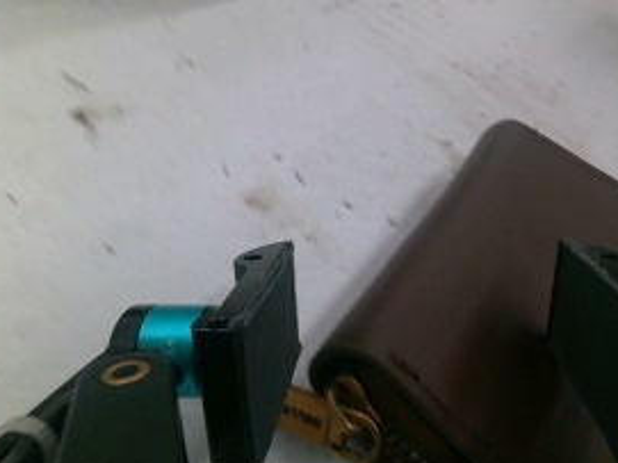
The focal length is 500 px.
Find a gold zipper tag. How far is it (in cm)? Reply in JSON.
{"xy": [336, 420], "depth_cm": 8.4}
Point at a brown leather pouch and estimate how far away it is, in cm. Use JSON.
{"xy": [473, 384], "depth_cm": 8.4}
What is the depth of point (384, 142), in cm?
16.6
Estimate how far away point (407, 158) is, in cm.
16.6
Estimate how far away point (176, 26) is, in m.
0.165
